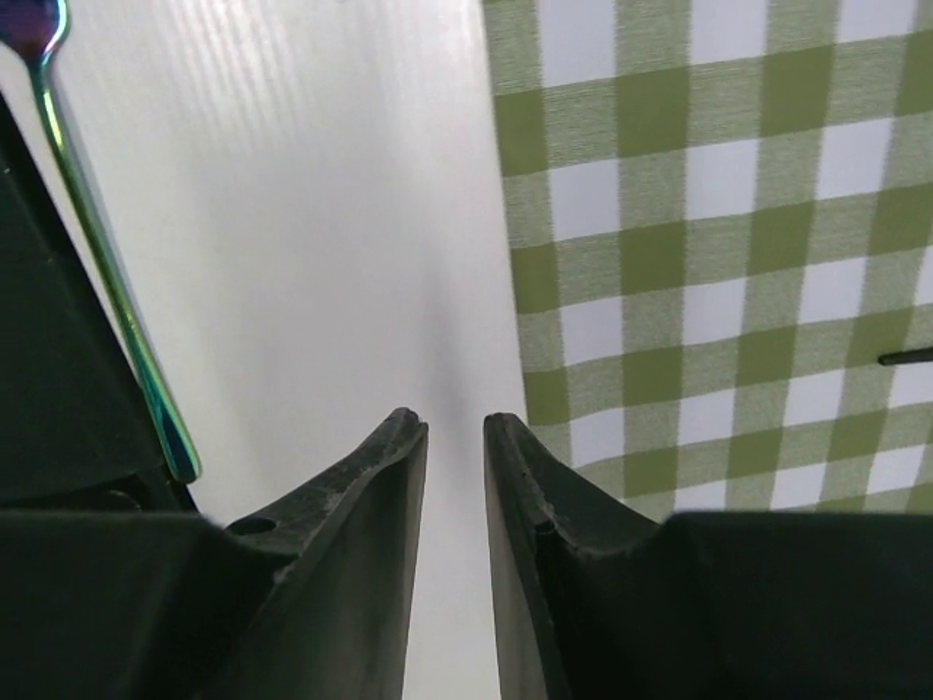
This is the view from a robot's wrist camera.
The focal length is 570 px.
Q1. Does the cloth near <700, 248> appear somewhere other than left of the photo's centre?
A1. yes

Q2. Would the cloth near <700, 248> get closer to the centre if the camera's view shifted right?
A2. yes

